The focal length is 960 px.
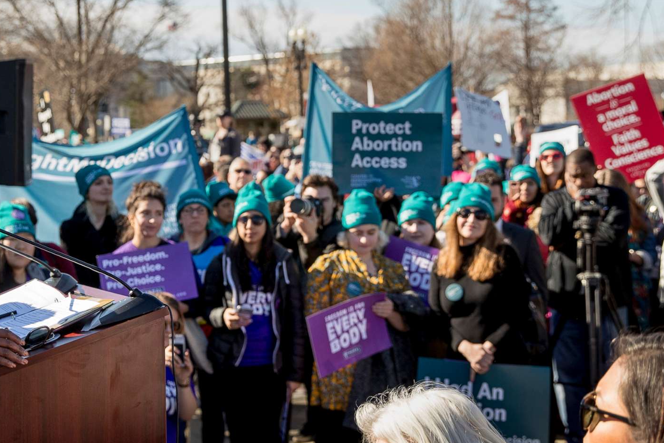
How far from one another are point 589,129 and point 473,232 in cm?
549

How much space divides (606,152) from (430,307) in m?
5.75

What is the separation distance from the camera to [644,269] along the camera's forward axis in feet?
27.2

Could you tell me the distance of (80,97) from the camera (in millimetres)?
31458

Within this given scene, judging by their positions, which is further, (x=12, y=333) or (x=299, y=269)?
(x=299, y=269)

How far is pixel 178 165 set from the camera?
9.59 m

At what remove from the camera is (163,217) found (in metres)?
6.69

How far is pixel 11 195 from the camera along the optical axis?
32.8 ft

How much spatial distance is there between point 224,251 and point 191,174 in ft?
11.8

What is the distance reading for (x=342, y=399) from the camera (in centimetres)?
610

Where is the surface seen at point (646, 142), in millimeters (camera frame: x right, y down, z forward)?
(3477, -881, 10949)

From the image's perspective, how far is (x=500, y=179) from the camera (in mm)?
9716

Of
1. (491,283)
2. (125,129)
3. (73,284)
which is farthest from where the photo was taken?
(125,129)

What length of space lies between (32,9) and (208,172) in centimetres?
1868

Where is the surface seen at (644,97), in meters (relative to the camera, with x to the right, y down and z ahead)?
(3.46, -1.39, 10.96)

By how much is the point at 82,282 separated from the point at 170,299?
1449mm

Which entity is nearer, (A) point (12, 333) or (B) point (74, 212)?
(A) point (12, 333)

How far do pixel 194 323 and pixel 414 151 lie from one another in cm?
400

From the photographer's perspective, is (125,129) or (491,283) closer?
(491,283)

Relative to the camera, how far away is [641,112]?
1095 centimetres

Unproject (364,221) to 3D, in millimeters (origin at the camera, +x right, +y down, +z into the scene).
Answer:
(206, -3, 6317)

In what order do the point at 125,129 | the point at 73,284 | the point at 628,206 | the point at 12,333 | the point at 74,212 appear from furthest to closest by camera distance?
the point at 125,129 → the point at 74,212 → the point at 628,206 → the point at 73,284 → the point at 12,333

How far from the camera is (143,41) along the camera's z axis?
1250 inches
